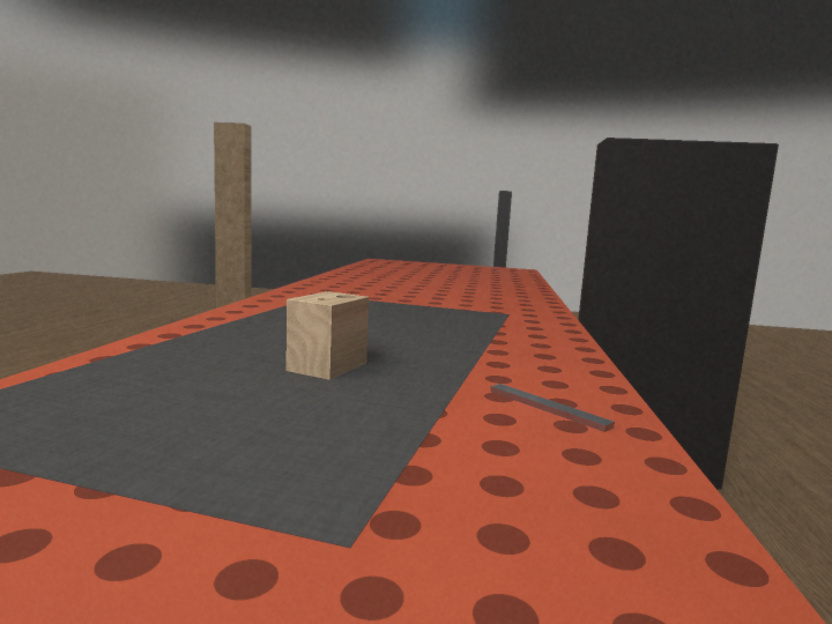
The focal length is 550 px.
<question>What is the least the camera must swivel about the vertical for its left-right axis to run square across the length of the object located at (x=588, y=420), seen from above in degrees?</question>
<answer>43</answer>
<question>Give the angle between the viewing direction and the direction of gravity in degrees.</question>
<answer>80</answer>
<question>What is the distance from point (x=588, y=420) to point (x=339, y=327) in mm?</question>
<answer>221</answer>
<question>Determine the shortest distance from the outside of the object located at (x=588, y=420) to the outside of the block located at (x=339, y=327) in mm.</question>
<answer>131</answer>
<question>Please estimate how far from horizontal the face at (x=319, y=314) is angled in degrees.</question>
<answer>90</answer>
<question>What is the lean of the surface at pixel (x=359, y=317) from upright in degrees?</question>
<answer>0</answer>
